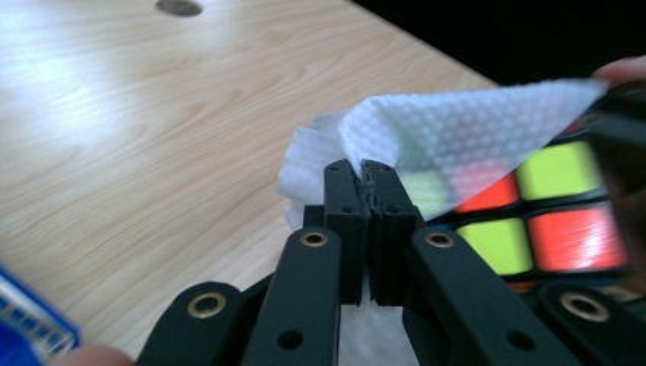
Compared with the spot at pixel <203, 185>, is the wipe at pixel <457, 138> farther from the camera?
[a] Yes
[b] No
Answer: b
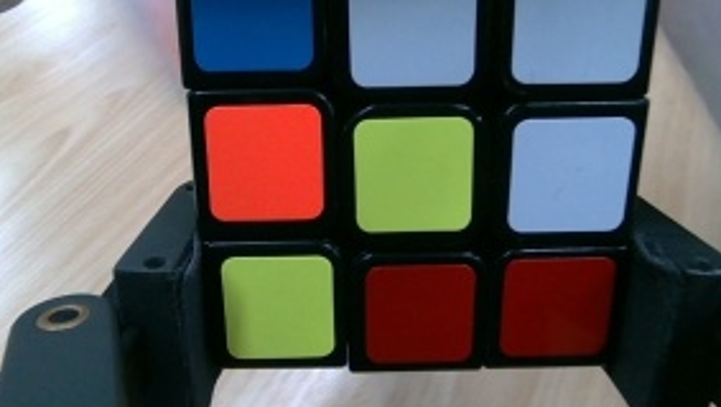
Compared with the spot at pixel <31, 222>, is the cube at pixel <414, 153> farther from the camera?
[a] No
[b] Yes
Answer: a
